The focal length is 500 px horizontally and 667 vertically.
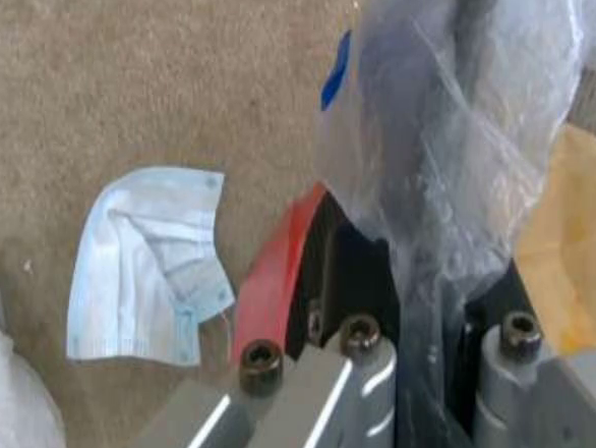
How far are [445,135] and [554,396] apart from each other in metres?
0.04

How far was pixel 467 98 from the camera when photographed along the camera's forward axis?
0.321 feet

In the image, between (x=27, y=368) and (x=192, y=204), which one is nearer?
(x=27, y=368)

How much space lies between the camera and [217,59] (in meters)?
0.42

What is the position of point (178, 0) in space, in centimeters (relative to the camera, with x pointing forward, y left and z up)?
(42.1, 9.7, 13.7)

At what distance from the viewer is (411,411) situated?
10.1cm

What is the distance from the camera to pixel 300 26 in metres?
0.44

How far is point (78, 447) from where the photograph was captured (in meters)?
0.38

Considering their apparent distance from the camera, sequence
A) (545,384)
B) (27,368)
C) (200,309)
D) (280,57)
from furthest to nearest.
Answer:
(280,57)
(200,309)
(27,368)
(545,384)

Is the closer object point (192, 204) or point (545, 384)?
point (545, 384)

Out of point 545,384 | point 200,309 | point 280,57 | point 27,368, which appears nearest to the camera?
point 545,384

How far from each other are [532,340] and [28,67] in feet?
1.33

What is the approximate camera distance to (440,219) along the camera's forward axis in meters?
0.10

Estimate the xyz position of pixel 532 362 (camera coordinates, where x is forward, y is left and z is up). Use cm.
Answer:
(8.8, -4.3, -1.9)

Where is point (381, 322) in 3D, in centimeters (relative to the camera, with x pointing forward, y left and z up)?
(10.0, -1.7, -1.5)

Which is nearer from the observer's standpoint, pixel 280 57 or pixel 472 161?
pixel 472 161

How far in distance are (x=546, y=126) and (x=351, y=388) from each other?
57 millimetres

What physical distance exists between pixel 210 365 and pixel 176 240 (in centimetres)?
7.7

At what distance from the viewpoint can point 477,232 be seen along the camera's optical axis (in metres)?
0.10

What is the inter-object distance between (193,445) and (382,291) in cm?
4.6

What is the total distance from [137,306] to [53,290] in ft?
0.23

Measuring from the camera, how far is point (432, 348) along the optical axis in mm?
98

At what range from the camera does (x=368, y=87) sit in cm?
11.2
